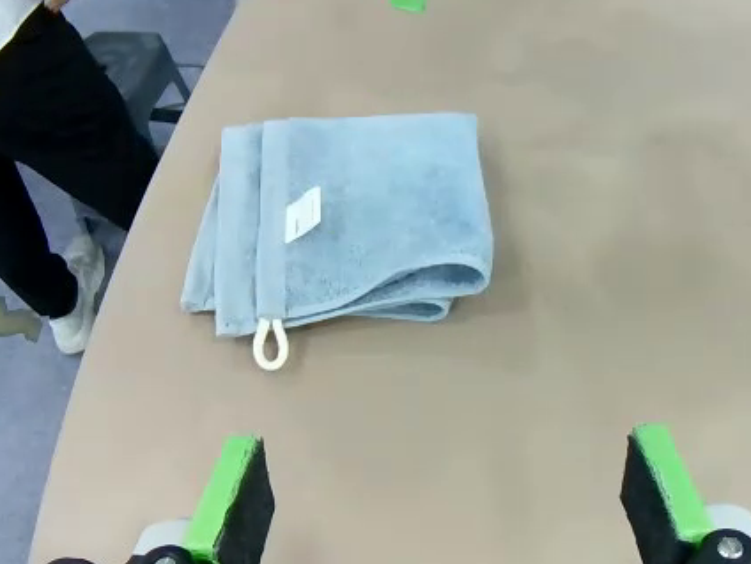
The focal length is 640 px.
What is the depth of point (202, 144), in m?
0.49
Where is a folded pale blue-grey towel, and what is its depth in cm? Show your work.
Position in the image: (353, 215)
Opposite edges: (195, 246), (490, 234)
Size in pixels = sqrt((490 - 195)^2 + (246 - 234)^2) = 295 px
Real size ≈ 20.9 cm
Distance = focal length * real size / size in pixels = 640 * 20.9 / 295 = 45.3 cm
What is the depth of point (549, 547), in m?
0.34
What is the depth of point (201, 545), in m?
0.09
